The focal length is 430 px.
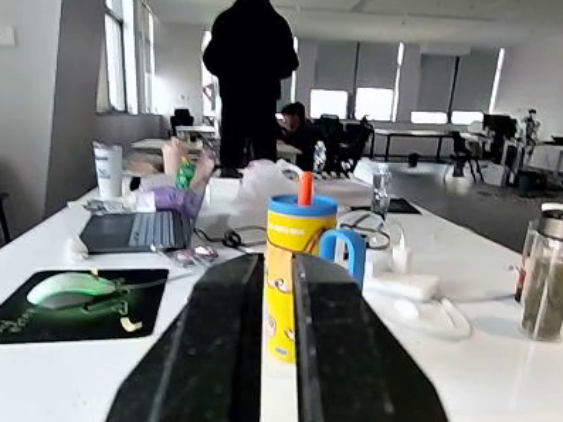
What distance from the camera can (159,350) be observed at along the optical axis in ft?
0.206

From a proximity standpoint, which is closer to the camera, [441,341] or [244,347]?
[244,347]

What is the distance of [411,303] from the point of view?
0.674 metres

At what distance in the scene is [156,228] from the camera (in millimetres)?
1045

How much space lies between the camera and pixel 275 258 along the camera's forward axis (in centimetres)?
50.3

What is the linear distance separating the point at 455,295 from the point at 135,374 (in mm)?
771

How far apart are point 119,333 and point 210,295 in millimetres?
570

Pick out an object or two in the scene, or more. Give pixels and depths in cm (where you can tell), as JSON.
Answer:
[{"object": "glass bottle", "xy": [550, 276]}, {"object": "glossy yellow plastic cup", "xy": [299, 227], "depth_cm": 47.8}]

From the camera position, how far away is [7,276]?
764 millimetres

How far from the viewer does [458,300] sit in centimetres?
72.8

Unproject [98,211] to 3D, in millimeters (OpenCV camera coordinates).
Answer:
(-533, 3, 1242)

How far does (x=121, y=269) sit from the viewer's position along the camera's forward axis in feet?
2.653

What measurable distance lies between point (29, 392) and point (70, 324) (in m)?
0.155

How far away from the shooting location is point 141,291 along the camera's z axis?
0.720 m

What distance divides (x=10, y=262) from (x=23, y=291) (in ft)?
0.546

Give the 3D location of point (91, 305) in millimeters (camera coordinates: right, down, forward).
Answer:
(-297, 148, 659)

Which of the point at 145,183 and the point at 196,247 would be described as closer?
the point at 196,247
